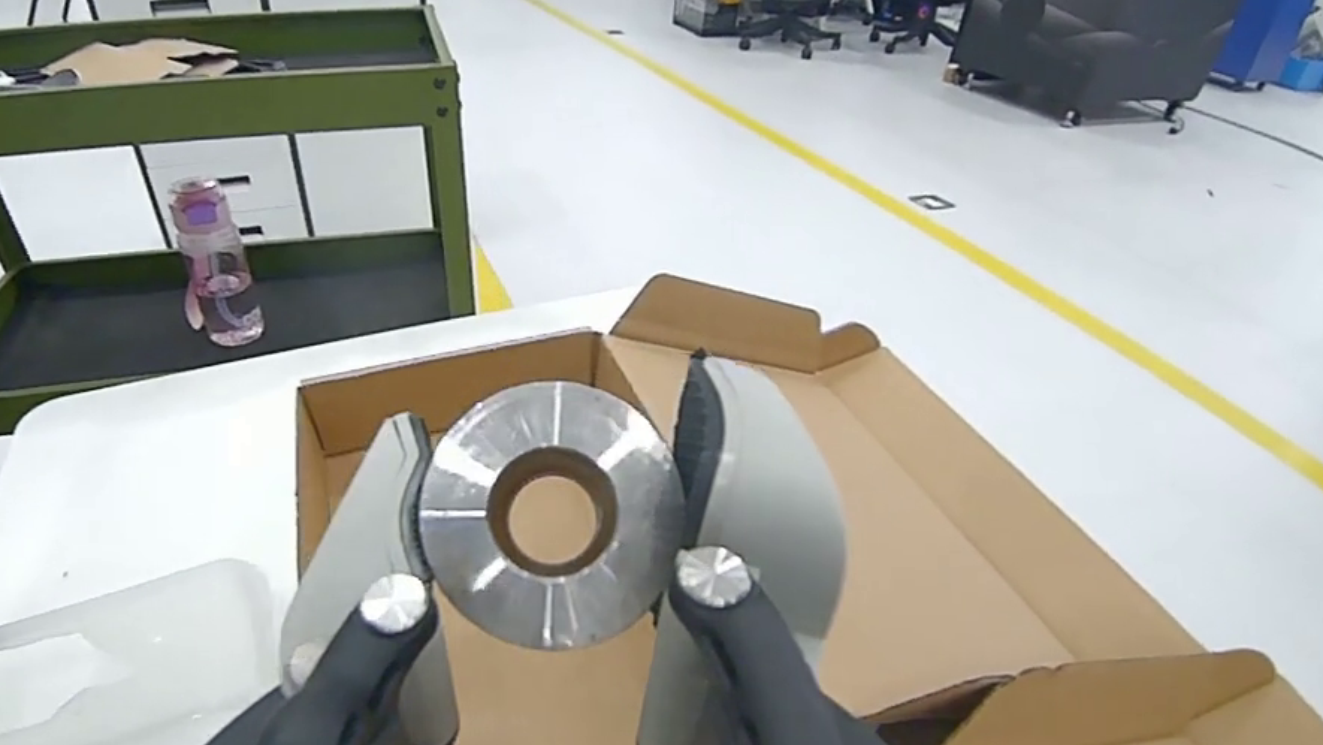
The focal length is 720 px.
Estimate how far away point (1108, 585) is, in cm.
41.9
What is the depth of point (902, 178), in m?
2.458
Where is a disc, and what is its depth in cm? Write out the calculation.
Position in the image: (455, 512)
Edges: (509, 640), (593, 387)
Size in the image = √((593 - 509)² + (640 - 387)²) = 267 px
True size ≈ 4.2 cm
Depth = focal length × true size / size in the image = 720 × 4.2 / 267 = 11.3 cm
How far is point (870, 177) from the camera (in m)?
2.453
